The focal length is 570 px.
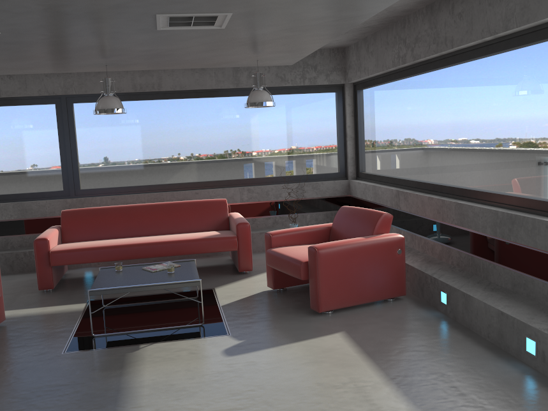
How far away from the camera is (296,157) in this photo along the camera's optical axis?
890 centimetres

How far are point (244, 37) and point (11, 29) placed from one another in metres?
2.01

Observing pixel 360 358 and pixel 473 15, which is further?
pixel 473 15

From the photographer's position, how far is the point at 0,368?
443 cm

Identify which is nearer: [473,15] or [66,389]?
[66,389]

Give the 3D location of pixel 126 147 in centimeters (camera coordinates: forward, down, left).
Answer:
(839, -87, 220)

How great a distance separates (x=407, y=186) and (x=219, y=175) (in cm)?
297

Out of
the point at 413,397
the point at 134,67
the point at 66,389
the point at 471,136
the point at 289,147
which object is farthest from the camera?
the point at 289,147

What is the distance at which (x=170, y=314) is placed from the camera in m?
5.62

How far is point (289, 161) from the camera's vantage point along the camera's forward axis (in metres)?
8.88

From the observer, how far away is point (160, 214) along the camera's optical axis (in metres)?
7.62

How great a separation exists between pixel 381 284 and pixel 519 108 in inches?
80.6

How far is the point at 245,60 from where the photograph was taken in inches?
272

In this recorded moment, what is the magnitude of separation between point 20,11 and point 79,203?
4.73 meters

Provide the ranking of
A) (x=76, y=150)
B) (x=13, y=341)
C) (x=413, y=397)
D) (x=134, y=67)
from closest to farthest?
(x=413, y=397) < (x=13, y=341) < (x=134, y=67) < (x=76, y=150)

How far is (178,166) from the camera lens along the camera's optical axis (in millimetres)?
8570

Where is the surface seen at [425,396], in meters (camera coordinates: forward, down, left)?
(3.66, 1.23, -0.97)

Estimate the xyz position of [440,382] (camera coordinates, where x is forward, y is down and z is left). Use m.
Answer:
(3.86, 1.20, -1.13)

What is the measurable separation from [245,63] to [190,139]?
6.12 feet

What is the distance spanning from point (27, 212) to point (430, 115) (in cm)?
568

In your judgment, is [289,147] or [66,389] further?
[289,147]

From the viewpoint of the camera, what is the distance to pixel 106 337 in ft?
16.5

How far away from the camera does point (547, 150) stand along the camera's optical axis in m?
4.59
